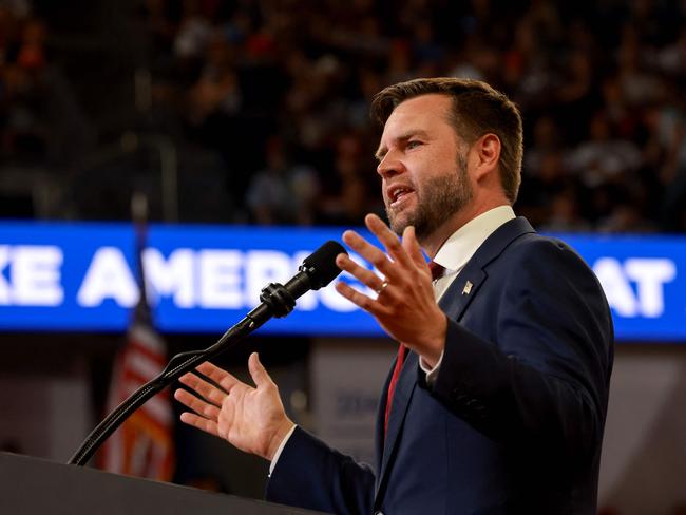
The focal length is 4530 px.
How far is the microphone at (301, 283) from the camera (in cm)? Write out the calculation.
Edges: (251, 320), (345, 250)
Actual size across the line of sight ≈ 17.0 cm
Apparent size = √((345 − 251)² + (320 − 250)²) = 117 px
Depth = focal length × actual size / apparent size = 4530 × 17.0 / 117 = 658.2 cm
